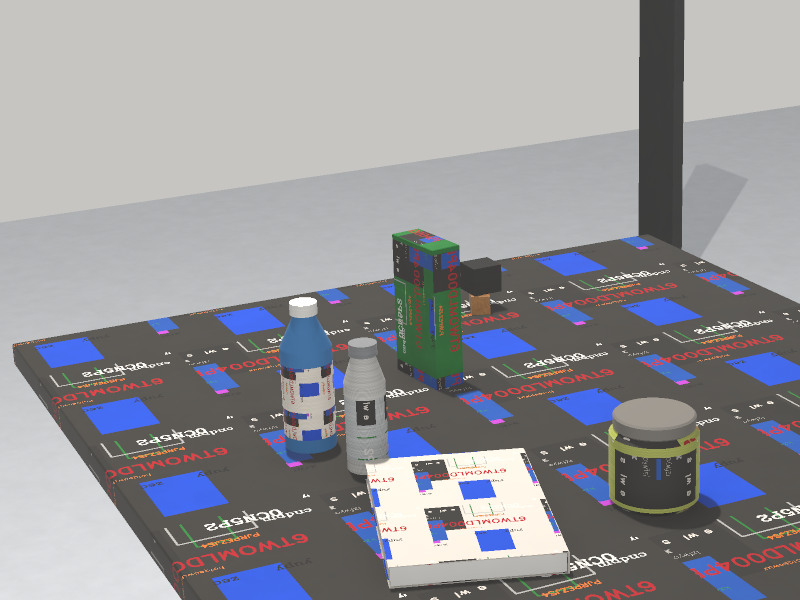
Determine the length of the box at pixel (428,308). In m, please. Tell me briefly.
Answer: Estimated 0.18 meters.
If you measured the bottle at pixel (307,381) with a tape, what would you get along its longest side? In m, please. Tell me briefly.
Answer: around 0.17 meters
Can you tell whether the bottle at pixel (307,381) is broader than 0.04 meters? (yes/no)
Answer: Yes.
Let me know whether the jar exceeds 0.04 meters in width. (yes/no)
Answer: Yes.
